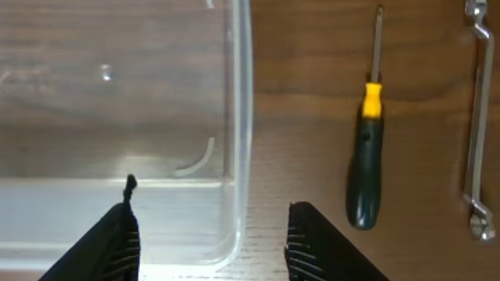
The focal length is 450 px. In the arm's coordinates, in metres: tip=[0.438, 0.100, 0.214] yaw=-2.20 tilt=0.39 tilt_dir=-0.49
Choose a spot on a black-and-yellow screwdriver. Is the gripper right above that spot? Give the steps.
Black-and-yellow screwdriver: at (365, 169)
Spot straight below the gripper: (231, 111)
Error right in the image ~ 0.089 m
Error up in the image ~ -0.035 m
Image right, in the arm's axes = (cos(yaw), sin(yaw)) = (cos(-2.20), sin(-2.20)) = (-0.589, -0.808)
Image up, in the arm's axes = (-sin(yaw), cos(yaw)) = (0.808, -0.589)
Move = error right * image right + error up * image up = 0.089 * (-0.589, -0.808) + (-0.035) * (0.808, -0.589) = (-0.081, -0.051) m
Target = tip + move = (0.438, 0.100) + (-0.081, -0.051) = (0.357, 0.049) m
Length of the move = sqrt((-0.081)**2 + (-0.051)**2) = 0.096 m
Lined up (within 0.02 m)? 0.096 >= 0.02, so no
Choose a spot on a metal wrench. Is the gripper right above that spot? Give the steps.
Metal wrench: at (476, 4)
Spot straight below the gripper: (231, 111)
Error right in the image ~ 0.164 m
Error up in the image ~ 0.074 m
Image right, in the arm's axes = (cos(yaw), sin(yaw)) = (cos(-2.20), sin(-2.20)) = (-0.589, -0.808)
Image up, in the arm's axes = (-sin(yaw), cos(yaw)) = (0.808, -0.589)
Move = error right * image right + error up * image up = 0.164 * (-0.589, -0.808) + 0.074 * (0.808, -0.589) = (-0.037, -0.176) m
Target = tip + move = (0.438, 0.100) + (-0.037, -0.176) = (0.401, -0.076) m
Length of the move = sqrt((-0.037)**2 + (-0.176)**2) = 0.180 m
Lined up (within 0.02 m)? 0.180 >= 0.02, so no
